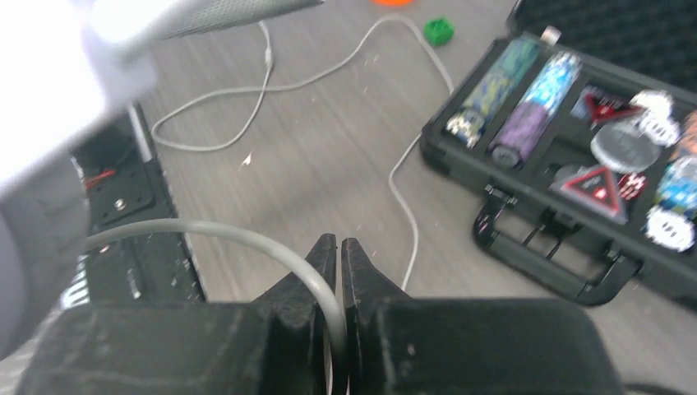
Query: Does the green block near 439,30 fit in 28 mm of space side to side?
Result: Nope
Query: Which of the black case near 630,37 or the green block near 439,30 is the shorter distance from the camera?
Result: The black case
